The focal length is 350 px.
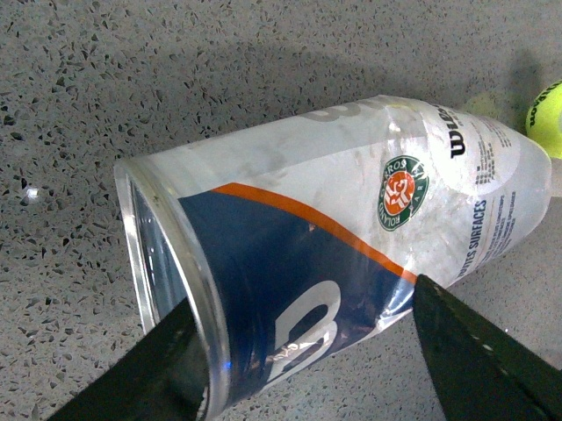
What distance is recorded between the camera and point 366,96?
0.20 metres

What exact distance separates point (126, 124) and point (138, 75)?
0.71 inches

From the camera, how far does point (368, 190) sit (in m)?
0.11

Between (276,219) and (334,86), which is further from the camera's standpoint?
(334,86)

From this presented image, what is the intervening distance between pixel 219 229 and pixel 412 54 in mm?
194

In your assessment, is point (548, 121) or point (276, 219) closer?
point (276, 219)

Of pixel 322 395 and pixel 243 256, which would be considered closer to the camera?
pixel 243 256

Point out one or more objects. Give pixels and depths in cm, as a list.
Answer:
- tennis can (334,228): 9.8 cm

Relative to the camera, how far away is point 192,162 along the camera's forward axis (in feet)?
0.28

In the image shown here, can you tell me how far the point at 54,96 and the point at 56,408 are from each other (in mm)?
105

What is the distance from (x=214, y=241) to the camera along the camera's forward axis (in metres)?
0.08

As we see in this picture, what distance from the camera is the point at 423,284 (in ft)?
0.33

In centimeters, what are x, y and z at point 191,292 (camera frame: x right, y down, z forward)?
(-1.9, 1.6, 7.4)

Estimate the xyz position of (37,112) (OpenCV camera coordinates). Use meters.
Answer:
(-0.077, -0.033, 0.110)

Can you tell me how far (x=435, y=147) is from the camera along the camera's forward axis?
0.411ft

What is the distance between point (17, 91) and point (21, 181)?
0.091ft

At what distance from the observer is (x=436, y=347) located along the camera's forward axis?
0.09m

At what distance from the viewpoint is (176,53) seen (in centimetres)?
13.3
